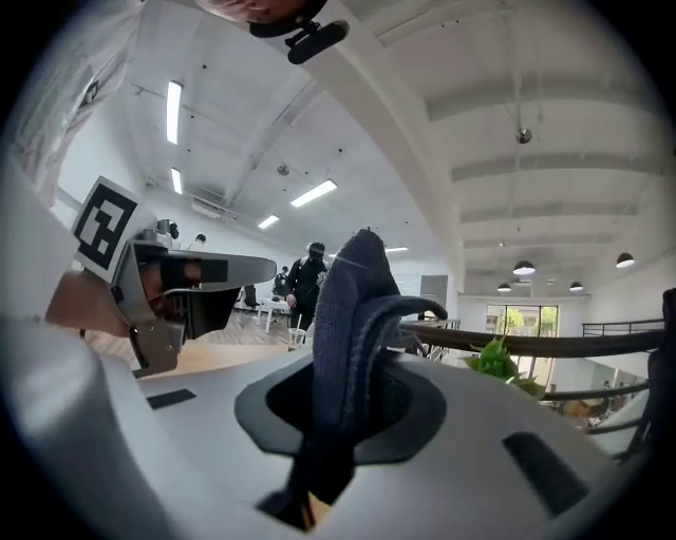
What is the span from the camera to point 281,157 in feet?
9.17

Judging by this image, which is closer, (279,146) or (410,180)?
(410,180)

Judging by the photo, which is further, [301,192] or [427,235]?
[427,235]

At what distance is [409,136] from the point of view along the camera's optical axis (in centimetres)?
90.7

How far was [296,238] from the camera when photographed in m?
6.13

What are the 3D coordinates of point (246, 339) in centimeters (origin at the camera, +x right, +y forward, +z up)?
(-181.3, 266.1, -137.7)

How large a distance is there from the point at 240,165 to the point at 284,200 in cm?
162.0

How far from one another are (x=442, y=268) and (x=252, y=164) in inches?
220.67

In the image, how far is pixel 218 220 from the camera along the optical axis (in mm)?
4417

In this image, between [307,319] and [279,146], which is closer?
[307,319]

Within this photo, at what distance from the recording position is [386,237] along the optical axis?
18.066 ft

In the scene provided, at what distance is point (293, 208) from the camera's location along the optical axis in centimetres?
459.0

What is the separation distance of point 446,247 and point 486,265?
381.4 cm

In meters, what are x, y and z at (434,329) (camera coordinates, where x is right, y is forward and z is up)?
(0.423, 0.639, -0.282)

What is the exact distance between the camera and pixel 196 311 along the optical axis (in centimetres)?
12.7

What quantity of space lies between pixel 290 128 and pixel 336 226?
11.594 feet

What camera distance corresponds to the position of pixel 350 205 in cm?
413.7

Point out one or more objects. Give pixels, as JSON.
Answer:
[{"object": "railing", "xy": [549, 343]}]
